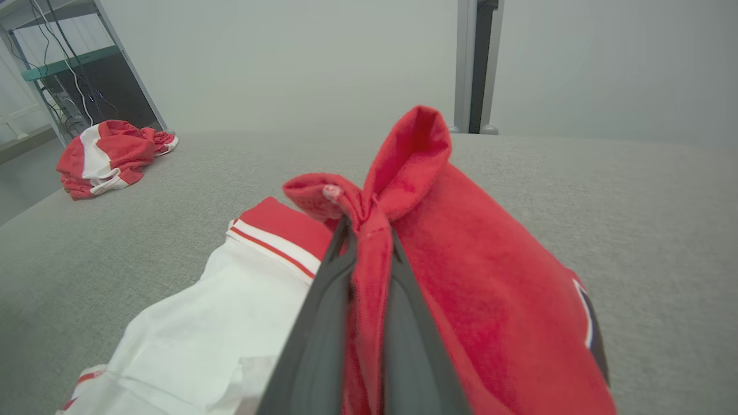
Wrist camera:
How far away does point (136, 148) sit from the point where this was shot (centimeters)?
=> It's 38.6cm away.
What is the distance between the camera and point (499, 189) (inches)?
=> That's 9.6in.
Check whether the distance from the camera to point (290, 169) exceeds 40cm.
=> No
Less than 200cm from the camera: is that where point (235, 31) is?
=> Yes
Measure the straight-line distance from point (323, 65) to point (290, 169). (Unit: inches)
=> Approximately 18.9in.
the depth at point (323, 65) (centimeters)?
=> About 67.6cm from the camera.
